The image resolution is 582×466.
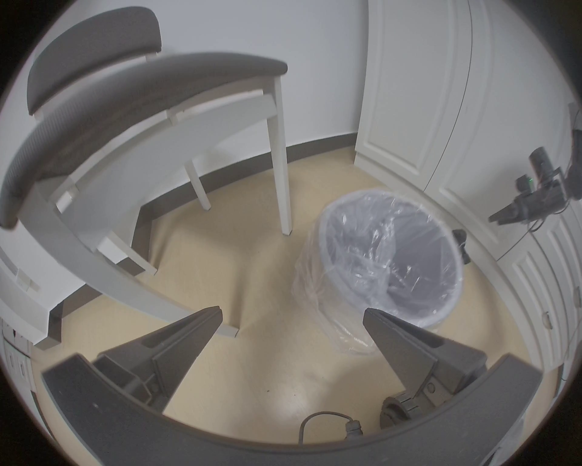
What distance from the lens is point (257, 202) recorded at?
625 mm

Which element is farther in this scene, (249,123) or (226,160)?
(226,160)

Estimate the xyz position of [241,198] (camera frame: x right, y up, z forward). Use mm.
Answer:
(-211, 150, 645)

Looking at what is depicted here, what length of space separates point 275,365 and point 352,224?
34.3 centimetres

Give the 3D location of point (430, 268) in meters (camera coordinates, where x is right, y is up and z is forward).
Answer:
(0.233, -0.058, 0.200)

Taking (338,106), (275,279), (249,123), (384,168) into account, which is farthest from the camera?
(338,106)

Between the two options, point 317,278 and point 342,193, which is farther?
point 342,193

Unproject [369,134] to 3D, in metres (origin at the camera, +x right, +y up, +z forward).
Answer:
(0.367, 0.454, 0.593)

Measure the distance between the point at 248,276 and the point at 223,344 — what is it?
0.631 feet

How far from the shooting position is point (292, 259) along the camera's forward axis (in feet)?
1.505

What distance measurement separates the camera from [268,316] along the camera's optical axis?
35.9 centimetres

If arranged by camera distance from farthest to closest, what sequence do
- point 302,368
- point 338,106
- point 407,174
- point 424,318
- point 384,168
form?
1. point 338,106
2. point 384,168
3. point 407,174
4. point 302,368
5. point 424,318

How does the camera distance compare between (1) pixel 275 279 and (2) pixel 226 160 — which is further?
(2) pixel 226 160

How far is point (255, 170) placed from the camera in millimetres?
749

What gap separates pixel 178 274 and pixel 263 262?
29.1 centimetres

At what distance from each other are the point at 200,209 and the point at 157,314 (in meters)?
0.588

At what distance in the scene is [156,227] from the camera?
1.876 ft

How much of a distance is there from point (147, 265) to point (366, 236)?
63.7 cm

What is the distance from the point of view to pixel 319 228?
0.701 ft

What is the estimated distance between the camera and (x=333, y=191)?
0.645m

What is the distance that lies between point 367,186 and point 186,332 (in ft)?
2.573

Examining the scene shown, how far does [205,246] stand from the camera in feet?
1.638

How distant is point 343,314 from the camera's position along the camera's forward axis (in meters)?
0.168
